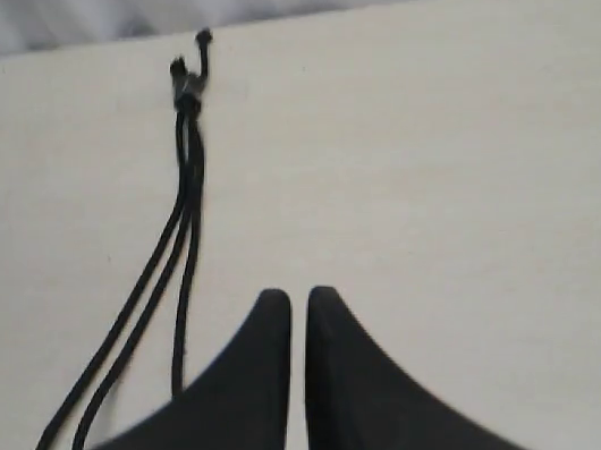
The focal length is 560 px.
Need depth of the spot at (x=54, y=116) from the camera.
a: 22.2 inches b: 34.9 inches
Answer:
a
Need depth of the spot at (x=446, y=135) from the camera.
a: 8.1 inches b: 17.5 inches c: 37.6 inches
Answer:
b
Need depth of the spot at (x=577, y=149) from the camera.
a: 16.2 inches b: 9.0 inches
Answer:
a
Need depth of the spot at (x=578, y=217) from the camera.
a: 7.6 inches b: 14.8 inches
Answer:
b
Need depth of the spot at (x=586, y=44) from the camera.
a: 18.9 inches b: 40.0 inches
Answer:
a
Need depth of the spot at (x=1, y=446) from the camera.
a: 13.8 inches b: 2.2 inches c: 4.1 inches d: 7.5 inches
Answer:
a
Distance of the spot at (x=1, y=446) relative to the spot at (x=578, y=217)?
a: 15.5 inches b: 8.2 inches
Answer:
a
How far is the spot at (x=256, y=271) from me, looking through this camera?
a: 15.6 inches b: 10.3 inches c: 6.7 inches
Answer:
a
